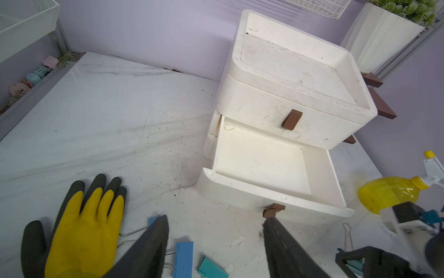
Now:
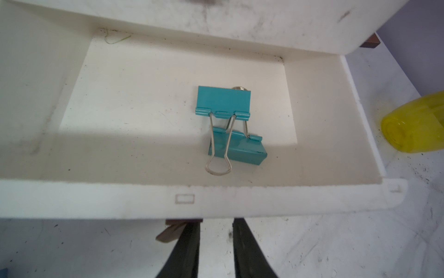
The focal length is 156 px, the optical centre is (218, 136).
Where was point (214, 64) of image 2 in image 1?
[270, 141]
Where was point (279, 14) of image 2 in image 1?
[305, 135]
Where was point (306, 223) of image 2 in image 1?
[312, 240]
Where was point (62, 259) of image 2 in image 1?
[185, 222]
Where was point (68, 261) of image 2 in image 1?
[187, 224]
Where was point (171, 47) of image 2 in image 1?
[252, 130]
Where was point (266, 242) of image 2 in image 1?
hidden
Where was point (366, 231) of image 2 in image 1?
hidden
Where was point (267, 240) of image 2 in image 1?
hidden
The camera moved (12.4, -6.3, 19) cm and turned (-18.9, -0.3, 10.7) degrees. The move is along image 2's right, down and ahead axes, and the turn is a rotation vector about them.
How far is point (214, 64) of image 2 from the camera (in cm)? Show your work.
Same point in image 1: (270, 141)
Lens distortion: small, but non-square pixels can throw off triangulation
Estimated depth ≈ 17.8 cm
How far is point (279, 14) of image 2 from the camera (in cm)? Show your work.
Same point in image 1: (305, 135)
Lens distortion: small, but non-square pixels can throw off triangulation
Estimated depth ≈ 9.4 cm
